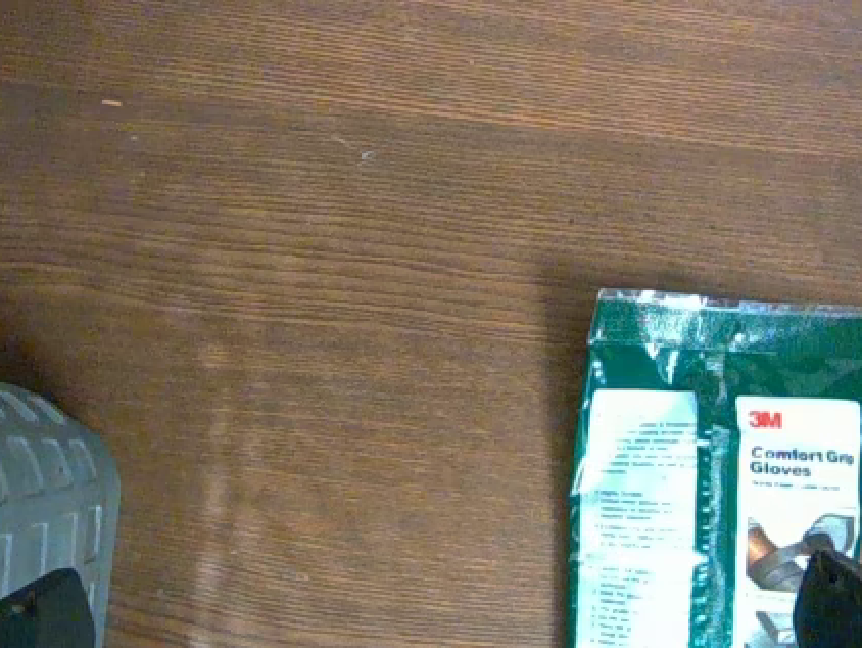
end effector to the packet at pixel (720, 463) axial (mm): 178
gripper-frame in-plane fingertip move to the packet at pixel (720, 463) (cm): 13 to the right; 10 down
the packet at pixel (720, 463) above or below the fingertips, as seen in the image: above
